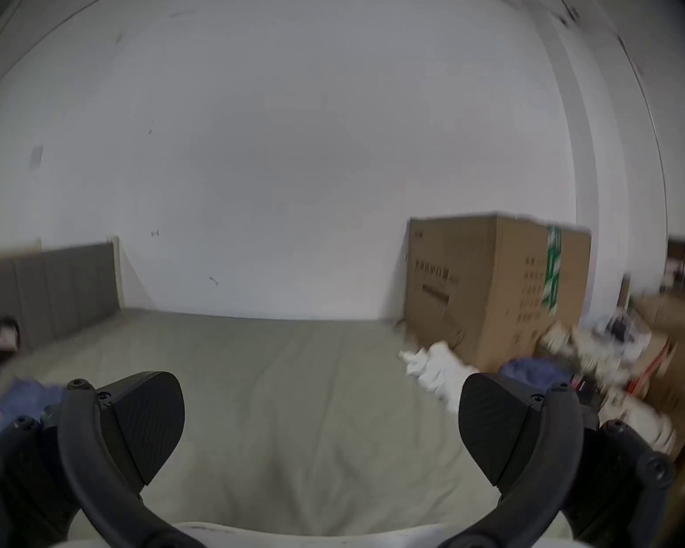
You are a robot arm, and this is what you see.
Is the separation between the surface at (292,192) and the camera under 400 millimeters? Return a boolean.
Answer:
False
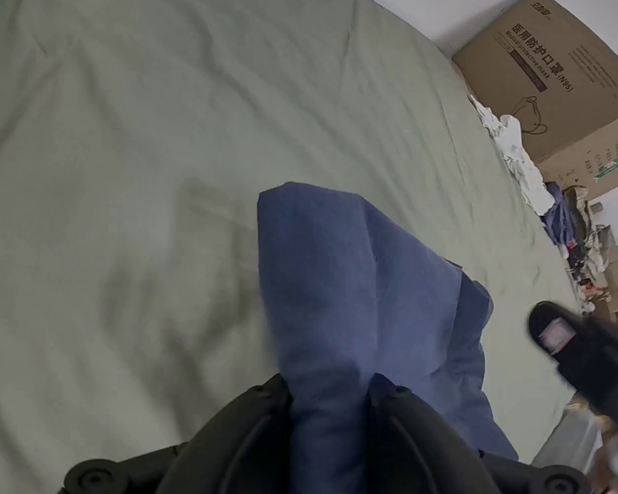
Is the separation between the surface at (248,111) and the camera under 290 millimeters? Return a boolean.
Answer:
True
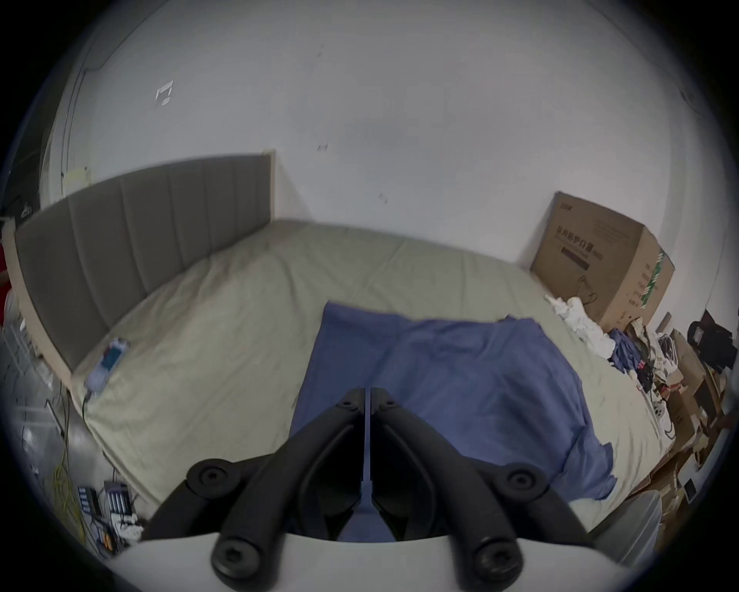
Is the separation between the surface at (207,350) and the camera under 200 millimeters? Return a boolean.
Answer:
False
